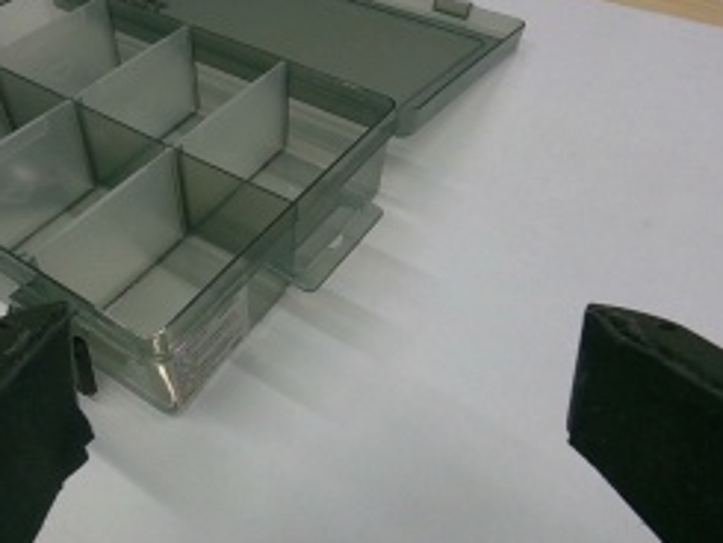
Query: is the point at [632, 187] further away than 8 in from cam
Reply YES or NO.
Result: YES.
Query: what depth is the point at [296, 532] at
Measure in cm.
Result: 16.7 cm.
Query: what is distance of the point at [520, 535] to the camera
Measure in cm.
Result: 17.5 cm.
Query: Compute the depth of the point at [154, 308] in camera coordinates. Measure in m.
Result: 0.211 m.
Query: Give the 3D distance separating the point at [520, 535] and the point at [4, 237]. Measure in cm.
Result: 19.3 cm.
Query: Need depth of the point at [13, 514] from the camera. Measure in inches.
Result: 2.7 in.
